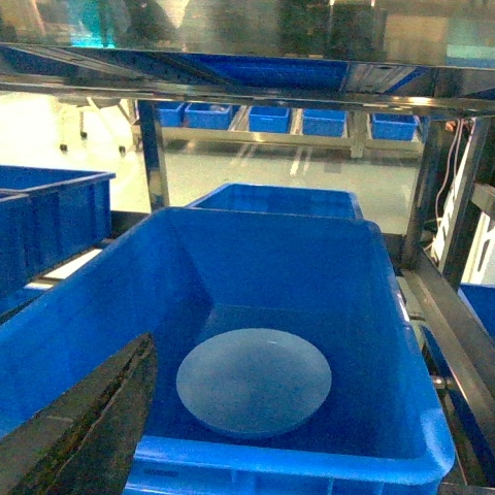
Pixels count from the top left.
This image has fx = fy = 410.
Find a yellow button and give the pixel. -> not in frame
